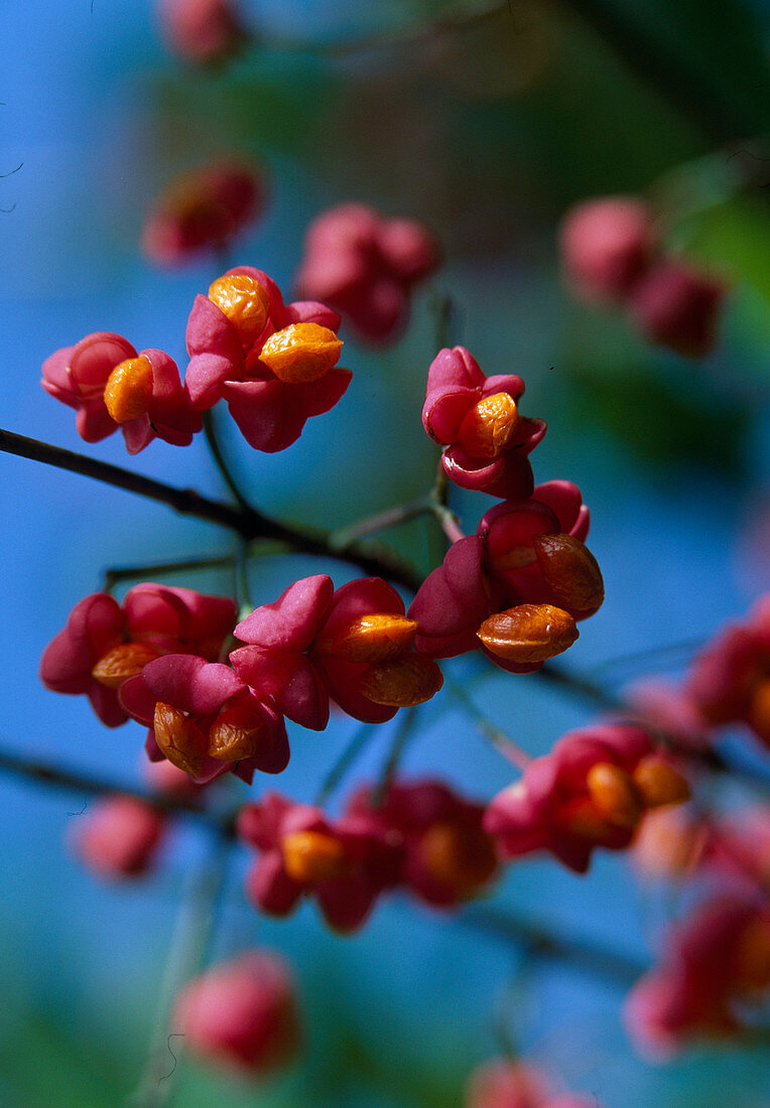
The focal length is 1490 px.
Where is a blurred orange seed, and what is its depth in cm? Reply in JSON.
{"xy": [122, 663], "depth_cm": 12.5}
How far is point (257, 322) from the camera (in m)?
0.122
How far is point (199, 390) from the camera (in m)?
0.120
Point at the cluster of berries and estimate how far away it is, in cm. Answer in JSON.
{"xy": [220, 368], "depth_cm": 12.0}
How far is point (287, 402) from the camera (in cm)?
12.4
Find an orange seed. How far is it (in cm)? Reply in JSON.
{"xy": [371, 639], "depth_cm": 11.7}
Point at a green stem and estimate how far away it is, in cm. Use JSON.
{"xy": [222, 461], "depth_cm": 12.8}
